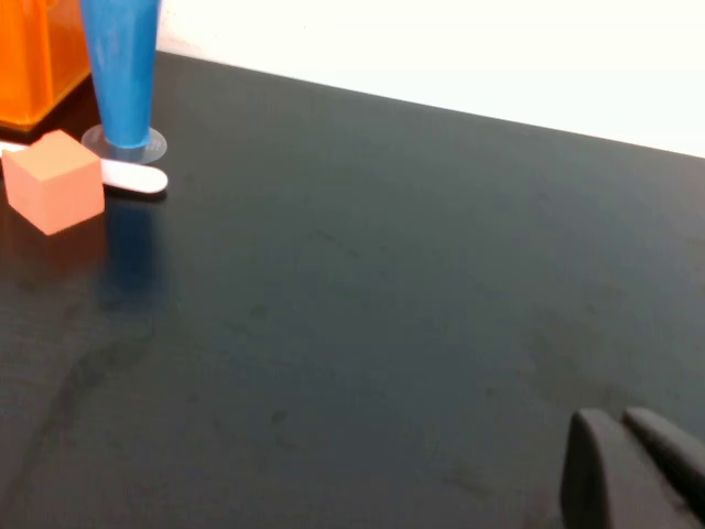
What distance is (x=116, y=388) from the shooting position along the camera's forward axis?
0.226 m

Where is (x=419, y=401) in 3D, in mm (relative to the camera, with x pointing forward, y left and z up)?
(254, -29, -50)

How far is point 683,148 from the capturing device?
1.483 ft

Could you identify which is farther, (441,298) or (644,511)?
(441,298)

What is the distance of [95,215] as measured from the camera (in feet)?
0.924

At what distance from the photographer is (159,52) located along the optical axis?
1.272ft

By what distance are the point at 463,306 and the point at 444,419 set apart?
0.063m

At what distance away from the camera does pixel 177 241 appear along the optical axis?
0.282 meters

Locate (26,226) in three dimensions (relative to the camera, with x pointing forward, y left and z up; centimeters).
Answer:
(26.6, 12.6, 1.8)

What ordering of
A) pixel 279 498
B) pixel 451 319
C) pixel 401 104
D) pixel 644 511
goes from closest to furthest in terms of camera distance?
pixel 644 511
pixel 279 498
pixel 451 319
pixel 401 104

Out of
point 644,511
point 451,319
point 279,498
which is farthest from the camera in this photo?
point 451,319

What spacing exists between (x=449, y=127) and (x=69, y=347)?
10.53 inches

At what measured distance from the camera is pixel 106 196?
290mm

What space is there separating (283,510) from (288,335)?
71mm

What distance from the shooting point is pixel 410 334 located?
278mm

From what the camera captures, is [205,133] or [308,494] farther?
[205,133]

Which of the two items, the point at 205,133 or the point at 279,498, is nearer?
the point at 279,498

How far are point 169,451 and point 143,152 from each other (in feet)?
0.514

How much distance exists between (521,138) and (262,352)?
0.252 m

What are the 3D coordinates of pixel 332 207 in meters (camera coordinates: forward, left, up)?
(0.326, 0.005, 0.032)

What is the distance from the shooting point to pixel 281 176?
0.333 meters

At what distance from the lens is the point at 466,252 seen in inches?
12.86

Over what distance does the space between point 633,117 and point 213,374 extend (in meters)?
0.336
